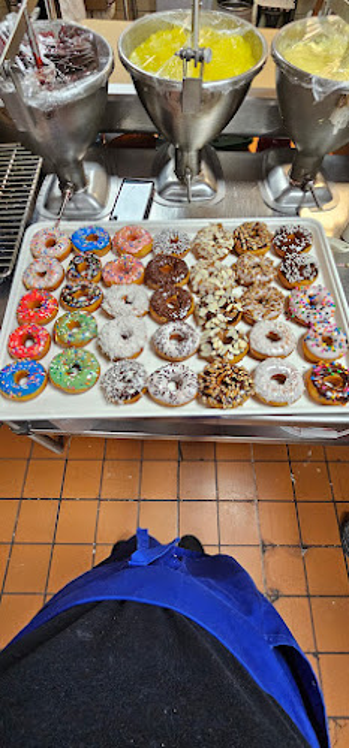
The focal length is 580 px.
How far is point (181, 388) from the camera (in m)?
0.962
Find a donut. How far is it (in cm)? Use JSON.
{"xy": [225, 385], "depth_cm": 96.0}
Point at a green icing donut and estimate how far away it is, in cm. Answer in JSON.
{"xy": [74, 370], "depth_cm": 100.3}
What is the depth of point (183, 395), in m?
0.950
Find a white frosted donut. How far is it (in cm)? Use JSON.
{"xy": [277, 382], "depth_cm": 99.7}
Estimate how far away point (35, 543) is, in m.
1.311
